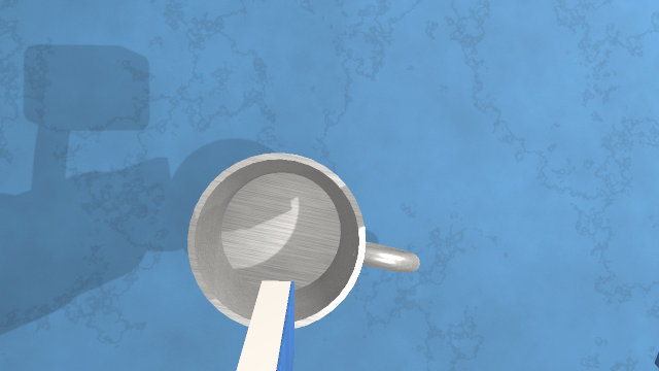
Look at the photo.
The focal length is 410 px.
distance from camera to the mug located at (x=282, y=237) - 25.7 cm
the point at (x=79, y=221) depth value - 25.0 cm
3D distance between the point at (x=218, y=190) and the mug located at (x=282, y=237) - 7.2 cm
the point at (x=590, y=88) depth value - 28.7 cm
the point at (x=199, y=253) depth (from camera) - 19.0 cm
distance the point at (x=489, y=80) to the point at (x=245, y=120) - 16.8 cm
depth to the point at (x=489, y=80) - 28.1 cm
